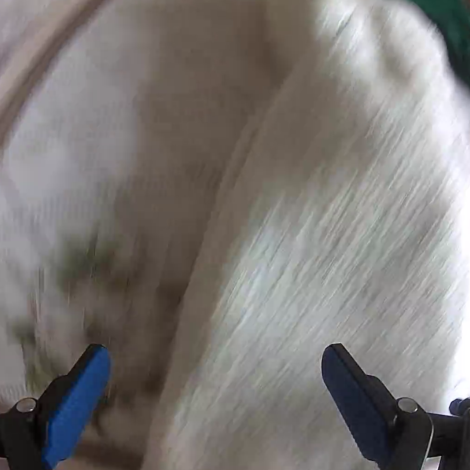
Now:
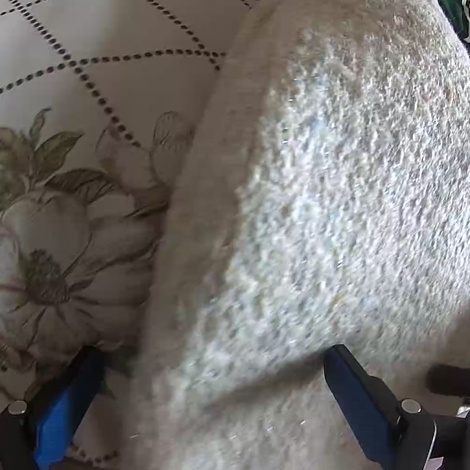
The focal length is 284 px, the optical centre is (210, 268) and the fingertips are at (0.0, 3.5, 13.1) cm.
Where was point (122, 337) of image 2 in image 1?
[156, 368]
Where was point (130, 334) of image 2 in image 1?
[161, 366]
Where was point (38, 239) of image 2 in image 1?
[99, 300]
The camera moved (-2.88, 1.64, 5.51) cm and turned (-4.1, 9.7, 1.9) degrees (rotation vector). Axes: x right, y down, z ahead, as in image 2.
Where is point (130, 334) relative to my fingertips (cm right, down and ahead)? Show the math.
In image 1: (161, 366)
Lens distortion: too large to triangulate
Depth by eye ≈ 12.8 cm
Right of the camera ≈ -3.8 cm
Down from the camera ≈ 3.1 cm
Offset = (right, down, depth) − fingertips = (-3.8, 3.1, 12.8) − (0.0, 3.5, 13.1) = (-3.8, -0.4, -0.3) cm
Would the fingertips close on that exact spot? maybe
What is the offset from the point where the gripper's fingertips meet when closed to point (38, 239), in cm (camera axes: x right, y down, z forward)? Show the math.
In image 1: (99, 300)
Lens distortion: too large to triangulate
Depth by eye ≈ 11.4 cm
Right of the camera ≈ -8.0 cm
Down from the camera ≈ -1.4 cm
Offset = (right, down, depth) − fingertips = (-8.0, -1.4, 11.4) − (0.0, 3.5, 13.1) = (-8.0, -4.9, -1.7) cm
Would the fingertips close on that exact spot? no
